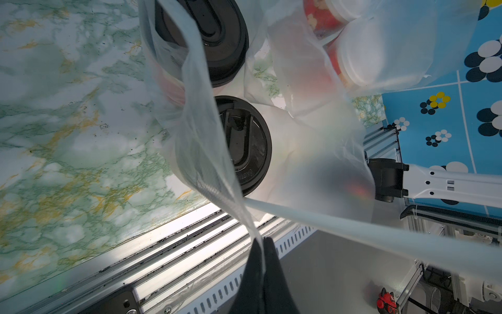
how far forward must the claw go to be level with the black lid seen at [250, 173]

72 mm

Compute the lateral displacement of the black lid seen at [250, 173] from the center of the fingertips.

left 8 mm

